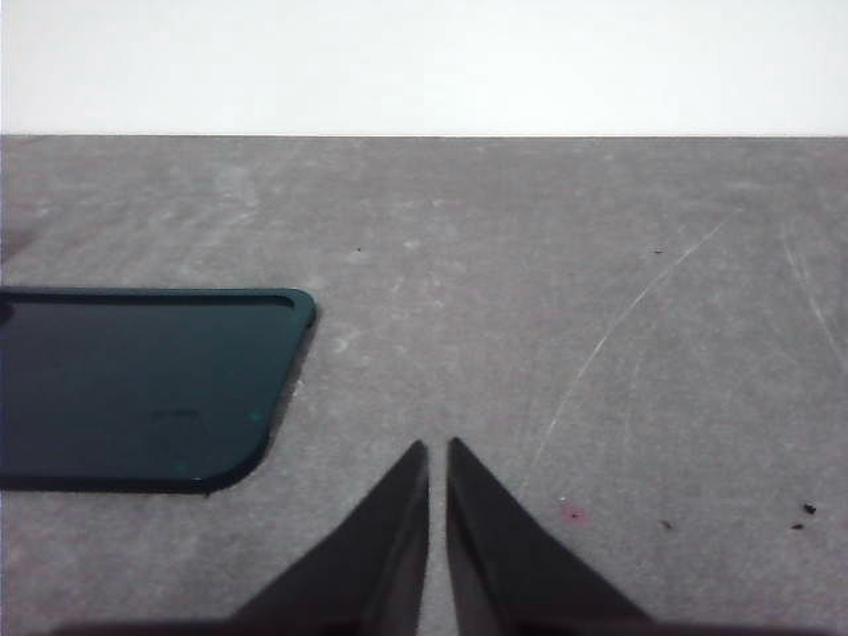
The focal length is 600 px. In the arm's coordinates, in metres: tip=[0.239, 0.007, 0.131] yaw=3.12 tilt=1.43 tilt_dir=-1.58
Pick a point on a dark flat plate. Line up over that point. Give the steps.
Dark flat plate: at (134, 384)
Spot straight below the gripper: below the picture
Gap right in the picture ~ -0.168 m
Gap up in the picture ~ 0.169 m
Picture right, in the arm's axes = (cos(yaw), sin(yaw)) = (cos(3.12), sin(3.12)) = (-1.000, 0.022)
Picture up, in the arm's axes = (-sin(yaw), cos(yaw)) = (-0.022, -1.000)
Move = gap right * picture right + gap up * picture up = -0.168 * (-1.000, 0.022) + 0.169 * (-0.022, -1.000) = (0.164, -0.173) m
Target = tip + move = (0.239, 0.007) + (0.164, -0.173) = (0.403, -0.166) m
Length of the move = sqrt(0.164**2 + (-0.173)**2) = 0.238 m
Lined up before the move (within 0.02 m)? 0.238 >= 0.02, so no
